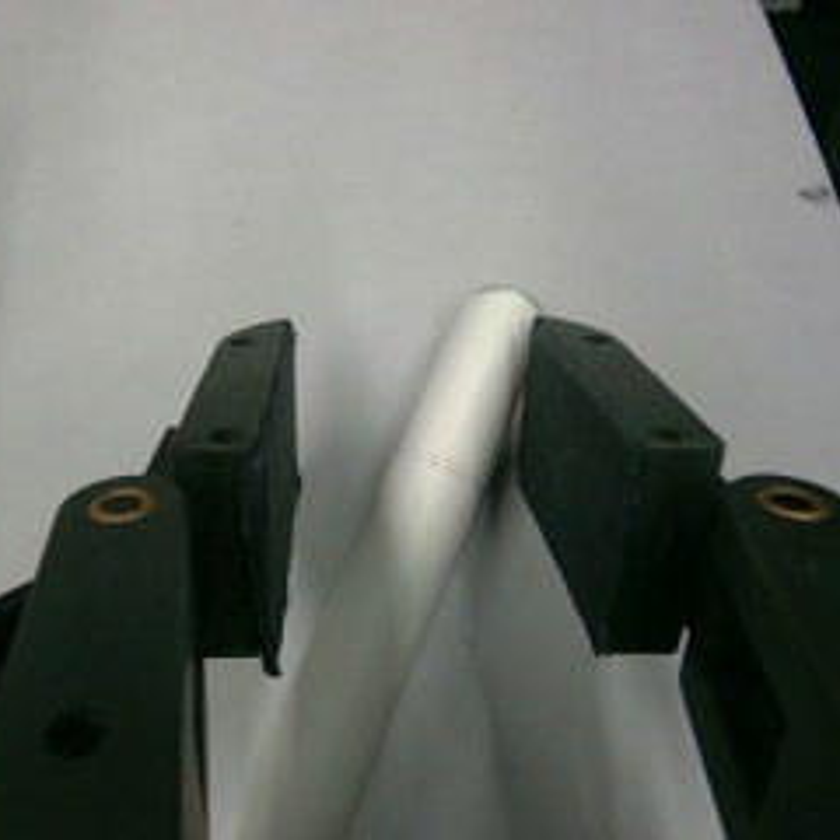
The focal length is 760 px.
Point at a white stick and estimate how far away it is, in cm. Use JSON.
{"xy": [316, 757], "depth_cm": 8.6}
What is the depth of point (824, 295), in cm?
11.4
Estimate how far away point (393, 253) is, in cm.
12.3
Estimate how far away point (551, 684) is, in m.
0.096
